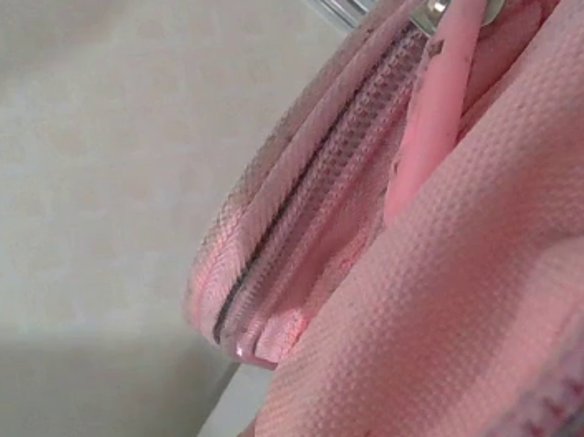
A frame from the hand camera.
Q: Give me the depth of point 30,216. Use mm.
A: Approximately 588 millimetres.
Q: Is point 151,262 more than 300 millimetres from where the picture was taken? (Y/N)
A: Y.
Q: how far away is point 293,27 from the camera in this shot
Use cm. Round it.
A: Approximately 67 centimetres.
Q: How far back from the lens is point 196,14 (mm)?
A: Approximately 634 millimetres.
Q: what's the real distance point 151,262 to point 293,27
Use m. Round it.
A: Approximately 0.28 metres.
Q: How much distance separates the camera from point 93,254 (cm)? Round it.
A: Approximately 61 centimetres.
